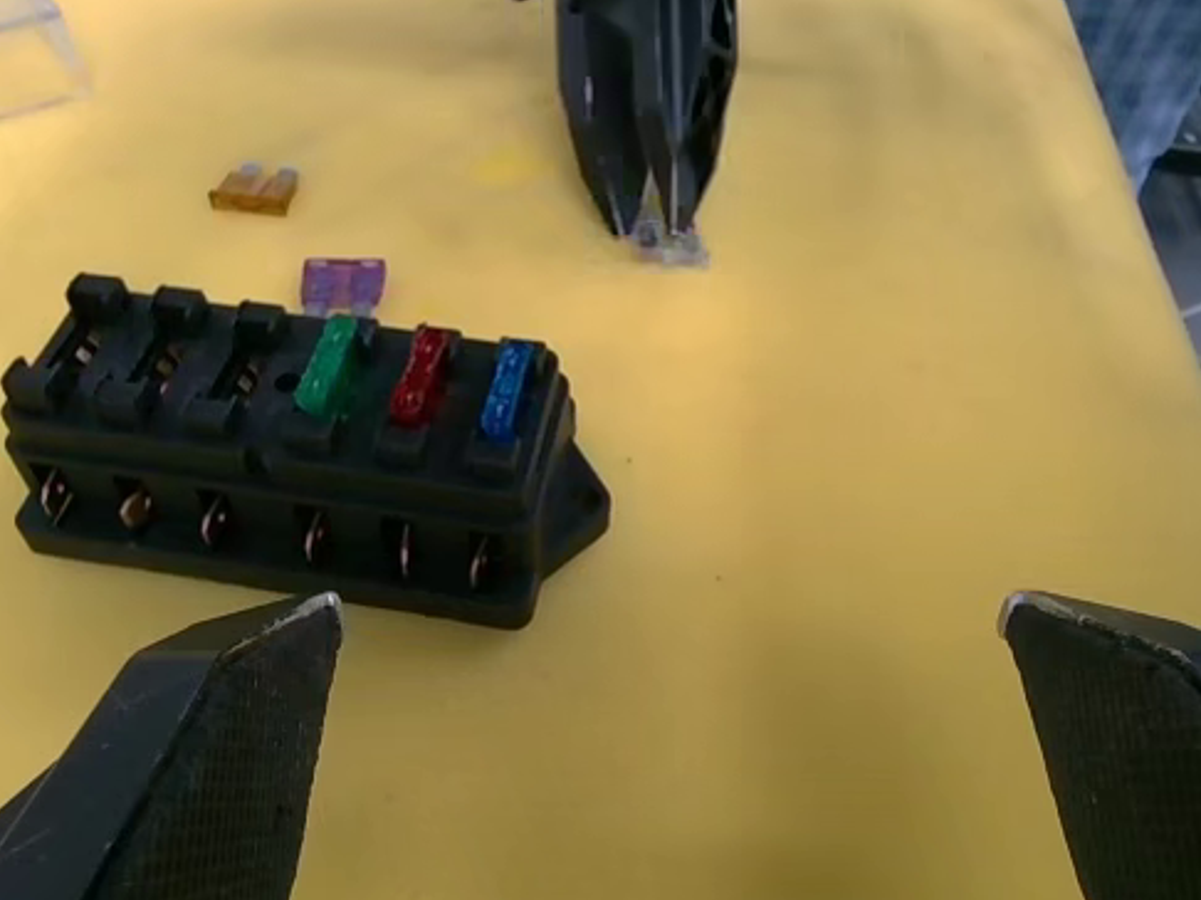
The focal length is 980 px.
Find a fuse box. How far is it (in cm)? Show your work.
Pixel: (263, 446)
Opposite edges: (4, 405), (610, 498)
Size in pixels = √((610 - 4)² + (498 - 405)²) = 613 px
Real size ≈ 10.2 cm
Depth = focal length × real size / size in pixels = 980 × 10.2 / 613 = 16.3 cm
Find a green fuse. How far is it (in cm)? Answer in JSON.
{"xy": [322, 389], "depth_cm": 15.6}
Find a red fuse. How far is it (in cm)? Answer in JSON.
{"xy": [421, 384], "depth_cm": 15.6}
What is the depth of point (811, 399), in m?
0.204
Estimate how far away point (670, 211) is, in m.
0.231
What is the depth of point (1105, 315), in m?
0.226
